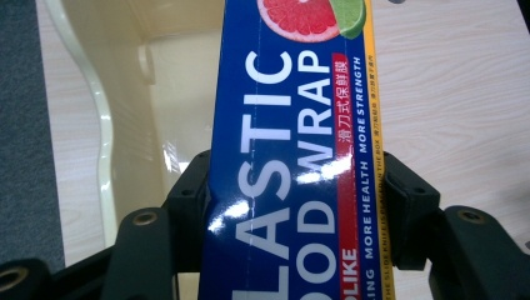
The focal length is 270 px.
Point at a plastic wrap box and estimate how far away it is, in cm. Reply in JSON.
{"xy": [294, 155], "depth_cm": 8.4}
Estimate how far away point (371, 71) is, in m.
0.09
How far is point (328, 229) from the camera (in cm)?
7.8
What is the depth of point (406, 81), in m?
0.44
